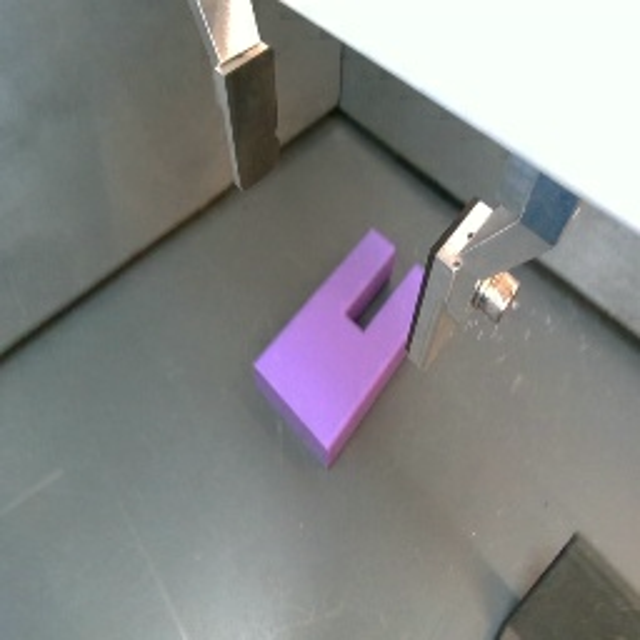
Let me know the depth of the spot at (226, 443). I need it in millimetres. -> Roughly 202 millimetres.
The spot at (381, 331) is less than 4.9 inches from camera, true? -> nope
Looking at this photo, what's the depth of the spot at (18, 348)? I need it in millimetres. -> Roughly 229 millimetres.
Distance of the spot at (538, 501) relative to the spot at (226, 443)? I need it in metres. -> It comes to 0.157 metres.
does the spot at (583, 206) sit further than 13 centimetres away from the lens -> yep
